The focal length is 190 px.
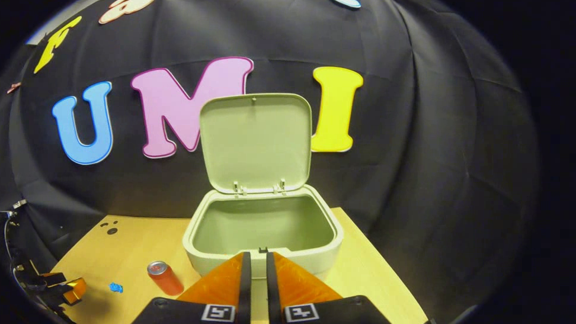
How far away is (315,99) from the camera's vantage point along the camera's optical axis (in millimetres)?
502

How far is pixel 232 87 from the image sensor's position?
446 millimetres

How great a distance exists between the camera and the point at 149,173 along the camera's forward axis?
502 mm

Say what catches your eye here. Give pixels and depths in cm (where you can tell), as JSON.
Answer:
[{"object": "garbage bin", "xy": [263, 239], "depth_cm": 38.8}, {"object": "paper", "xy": [115, 288]}, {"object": "wooden bench", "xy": [138, 239], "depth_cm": 49.5}, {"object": "can", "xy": [164, 277], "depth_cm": 28.1}]

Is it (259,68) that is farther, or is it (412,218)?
(412,218)

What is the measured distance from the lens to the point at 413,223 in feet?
1.929

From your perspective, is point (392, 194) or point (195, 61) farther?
point (392, 194)

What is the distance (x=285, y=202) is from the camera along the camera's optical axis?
0.359m

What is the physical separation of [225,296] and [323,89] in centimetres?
53.5

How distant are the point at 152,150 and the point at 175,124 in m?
0.125

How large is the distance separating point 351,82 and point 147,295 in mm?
877

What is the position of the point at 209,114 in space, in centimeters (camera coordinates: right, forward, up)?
(-12.5, 28.5, 9.2)

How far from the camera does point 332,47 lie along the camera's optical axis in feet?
1.454

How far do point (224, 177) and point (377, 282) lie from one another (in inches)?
18.61

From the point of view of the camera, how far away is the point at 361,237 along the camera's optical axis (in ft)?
1.786

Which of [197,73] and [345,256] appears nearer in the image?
[197,73]

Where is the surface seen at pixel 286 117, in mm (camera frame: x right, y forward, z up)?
(-1, 310, 84)

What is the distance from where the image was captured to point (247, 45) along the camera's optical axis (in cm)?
40.7
